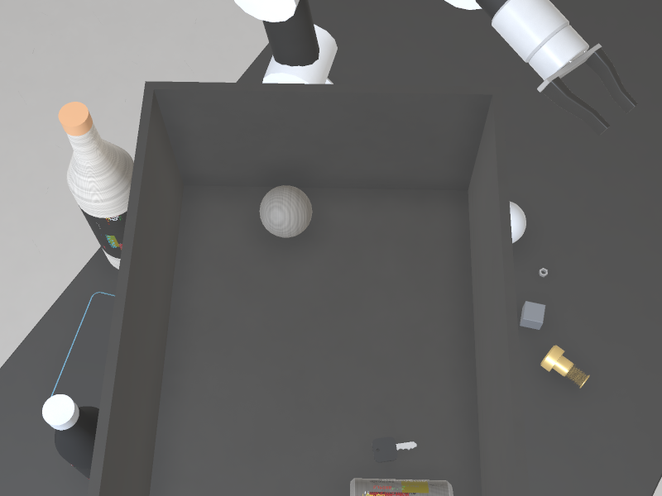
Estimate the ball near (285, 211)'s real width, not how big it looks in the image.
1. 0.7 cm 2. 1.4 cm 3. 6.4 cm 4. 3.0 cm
3
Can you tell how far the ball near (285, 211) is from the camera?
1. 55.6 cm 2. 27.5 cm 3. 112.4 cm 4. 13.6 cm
3
